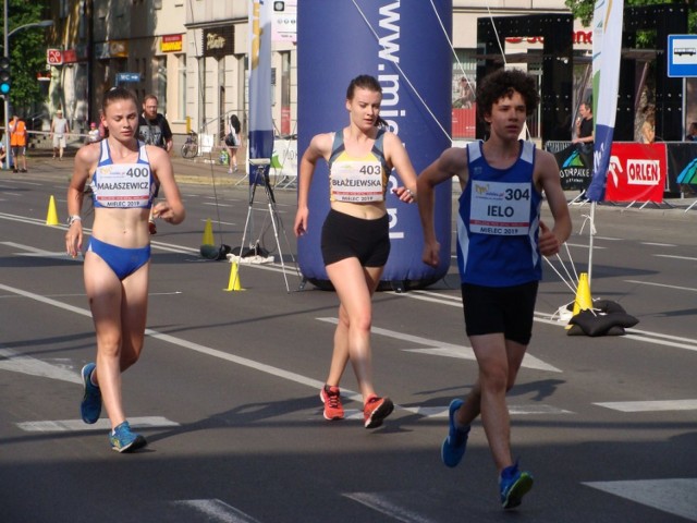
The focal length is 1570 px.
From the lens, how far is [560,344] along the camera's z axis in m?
12.3

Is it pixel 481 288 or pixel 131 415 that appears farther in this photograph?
pixel 131 415

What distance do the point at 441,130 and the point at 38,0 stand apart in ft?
189

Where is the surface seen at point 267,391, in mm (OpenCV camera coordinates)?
(-507, 813, 9797)

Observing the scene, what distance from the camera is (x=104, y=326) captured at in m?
7.85

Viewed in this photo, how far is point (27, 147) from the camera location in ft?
229

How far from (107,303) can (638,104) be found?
29.0 meters

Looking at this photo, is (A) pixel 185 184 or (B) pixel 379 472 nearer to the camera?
(B) pixel 379 472

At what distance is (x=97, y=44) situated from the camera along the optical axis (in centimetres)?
7444

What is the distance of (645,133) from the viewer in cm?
3341

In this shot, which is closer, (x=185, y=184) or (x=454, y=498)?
(x=454, y=498)

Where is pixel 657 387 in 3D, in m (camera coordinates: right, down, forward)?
(1.99, 0.81, 10.13)

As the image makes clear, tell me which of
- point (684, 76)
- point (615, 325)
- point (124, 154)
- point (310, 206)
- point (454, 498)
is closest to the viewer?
point (454, 498)

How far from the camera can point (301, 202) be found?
31.6 feet

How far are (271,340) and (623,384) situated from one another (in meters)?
3.14

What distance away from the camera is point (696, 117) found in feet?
132

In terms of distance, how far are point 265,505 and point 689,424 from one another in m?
3.09

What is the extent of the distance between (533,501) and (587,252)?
15.3m

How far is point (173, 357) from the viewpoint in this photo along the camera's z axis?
11273 mm

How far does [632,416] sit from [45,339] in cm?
508

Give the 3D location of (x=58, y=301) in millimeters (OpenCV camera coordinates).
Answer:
(-2764, 379, 14938)

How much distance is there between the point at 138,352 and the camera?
8.09m

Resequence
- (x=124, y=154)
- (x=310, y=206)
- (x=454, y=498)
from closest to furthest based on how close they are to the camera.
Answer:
(x=454, y=498) → (x=124, y=154) → (x=310, y=206)
